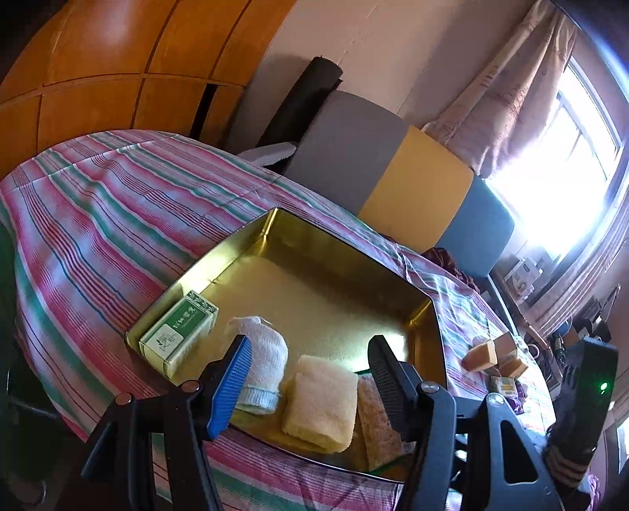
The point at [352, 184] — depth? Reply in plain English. Close to 97.2 centimetres.
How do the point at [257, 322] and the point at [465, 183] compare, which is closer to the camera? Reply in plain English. The point at [257, 322] is closer.
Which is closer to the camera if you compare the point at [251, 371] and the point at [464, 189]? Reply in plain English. The point at [251, 371] is in front.
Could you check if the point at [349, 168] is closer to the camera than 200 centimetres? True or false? True
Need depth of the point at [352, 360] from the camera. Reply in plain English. Around 26.0 centimetres.
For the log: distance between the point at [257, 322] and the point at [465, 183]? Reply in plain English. Just about 112.2 centimetres.
